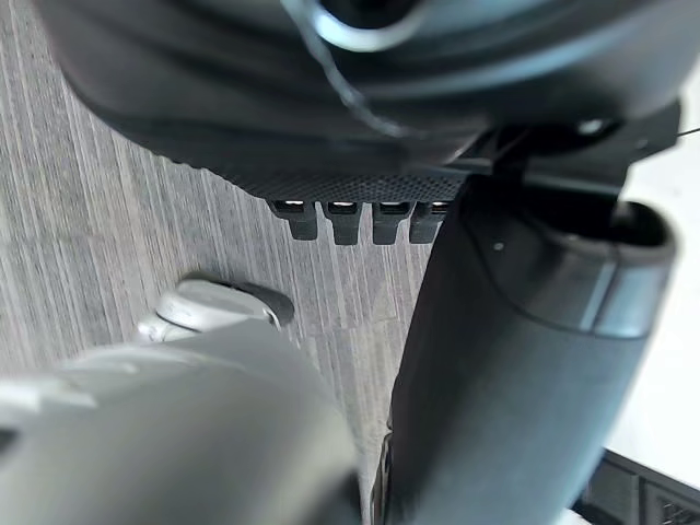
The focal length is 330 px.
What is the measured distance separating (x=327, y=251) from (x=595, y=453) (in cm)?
61.2

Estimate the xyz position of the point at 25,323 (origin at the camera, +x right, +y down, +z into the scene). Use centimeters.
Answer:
(-51.6, 6.5, 48.9)

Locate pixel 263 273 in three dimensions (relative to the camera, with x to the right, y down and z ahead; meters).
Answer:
(-0.189, -0.011, 0.601)

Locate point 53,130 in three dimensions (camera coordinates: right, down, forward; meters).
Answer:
(-0.464, -0.221, 0.478)

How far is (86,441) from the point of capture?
11.6 cm

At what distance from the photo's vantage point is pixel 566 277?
1.61 inches

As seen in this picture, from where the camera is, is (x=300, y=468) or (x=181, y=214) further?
(x=181, y=214)

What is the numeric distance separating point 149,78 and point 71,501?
0.113 m

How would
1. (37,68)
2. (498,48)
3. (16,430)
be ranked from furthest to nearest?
(37,68)
(16,430)
(498,48)

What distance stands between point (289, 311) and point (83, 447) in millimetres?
507

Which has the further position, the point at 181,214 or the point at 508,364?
the point at 181,214

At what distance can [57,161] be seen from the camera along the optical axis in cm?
48.3

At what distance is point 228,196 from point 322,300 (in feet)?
0.835

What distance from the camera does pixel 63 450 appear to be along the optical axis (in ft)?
0.359

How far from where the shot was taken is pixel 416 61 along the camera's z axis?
0.131 ft

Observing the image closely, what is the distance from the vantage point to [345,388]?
2.275 ft

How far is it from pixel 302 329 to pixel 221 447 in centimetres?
50.6

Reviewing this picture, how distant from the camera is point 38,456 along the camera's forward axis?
10.2cm

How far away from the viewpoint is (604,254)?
3.9cm

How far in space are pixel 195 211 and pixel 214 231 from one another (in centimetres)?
4.3

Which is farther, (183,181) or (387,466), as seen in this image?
(183,181)

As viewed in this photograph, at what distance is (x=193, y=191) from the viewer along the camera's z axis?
0.544 meters

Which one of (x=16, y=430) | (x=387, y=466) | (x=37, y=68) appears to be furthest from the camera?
(x=37, y=68)
